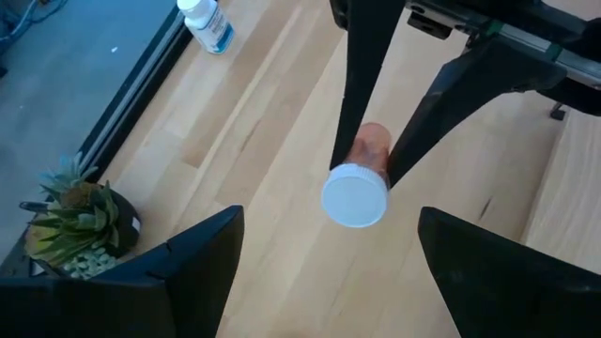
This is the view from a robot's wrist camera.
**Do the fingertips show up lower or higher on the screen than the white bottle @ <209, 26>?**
lower

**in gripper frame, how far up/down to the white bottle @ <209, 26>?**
up 10.2 cm

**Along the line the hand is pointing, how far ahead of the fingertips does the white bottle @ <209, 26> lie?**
about 37.5 cm

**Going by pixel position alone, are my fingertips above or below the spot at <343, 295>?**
above

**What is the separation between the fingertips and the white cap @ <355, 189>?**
about 2.0 cm

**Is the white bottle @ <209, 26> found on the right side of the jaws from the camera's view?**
no

